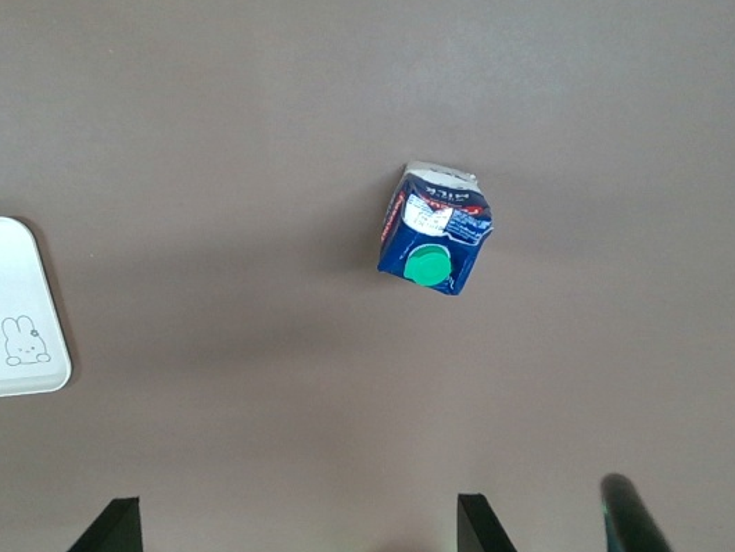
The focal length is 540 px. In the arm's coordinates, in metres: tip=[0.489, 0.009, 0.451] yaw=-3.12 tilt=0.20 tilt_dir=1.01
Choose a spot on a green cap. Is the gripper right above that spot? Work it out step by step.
Green cap: pixel (426, 265)
Where the gripper would land: (365, 248)
Gap right in the image ≈ 0.053 m
Gap up in the image ≈ 0.022 m (as if seen from straight overhead; perspective puts the point's pixel below the landing spot)
Image right, in the arm's axes = (cos(yaw), sin(yaw)) = (cos(-3.12), sin(-3.12)) = (-1.000, -0.022)
Image up, in the arm's axes = (-sin(yaw), cos(yaw)) = (0.022, -1.000)
Move = gap right × image right + gap up × image up = 0.053 × (-1.000, -0.022) + 0.022 × (0.022, -1.000) = (-0.053, -0.023) m
New position = tip + move = (0.489, 0.009) + (-0.053, -0.023) = (0.436, -0.014) m
Distance to move = √((-0.053)² + (-0.023)²) = 0.058 m
Lined up (within 0.02 m)? 0.058 ≥ 0.02, so no
